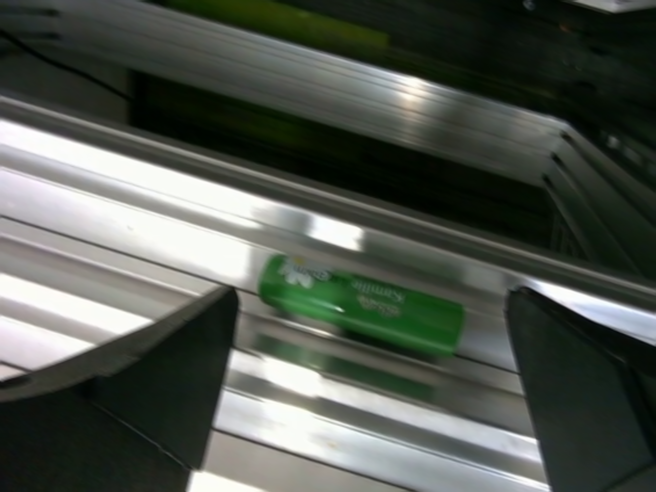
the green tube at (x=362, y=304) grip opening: 1.8 cm
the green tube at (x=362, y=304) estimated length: 6.8 cm
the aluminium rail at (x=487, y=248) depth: 16.0 cm
